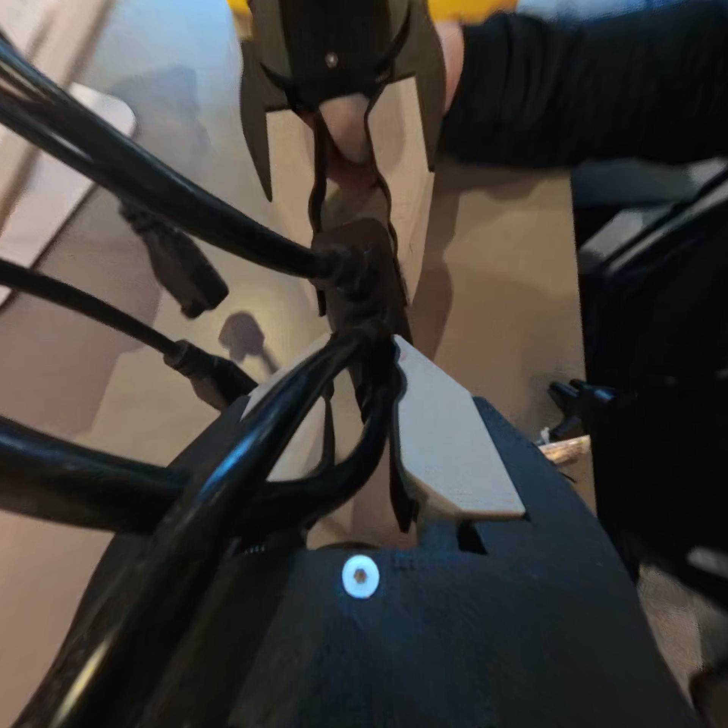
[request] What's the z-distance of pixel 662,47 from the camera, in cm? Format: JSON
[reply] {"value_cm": 23}
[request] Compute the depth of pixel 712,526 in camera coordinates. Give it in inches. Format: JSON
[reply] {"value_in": 11}
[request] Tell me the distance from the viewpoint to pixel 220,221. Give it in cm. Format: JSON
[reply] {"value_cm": 6}
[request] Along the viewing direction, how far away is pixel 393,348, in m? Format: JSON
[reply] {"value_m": 0.12}
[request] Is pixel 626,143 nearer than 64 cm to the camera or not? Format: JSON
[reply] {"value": true}
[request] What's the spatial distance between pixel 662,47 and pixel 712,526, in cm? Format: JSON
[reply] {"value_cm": 40}
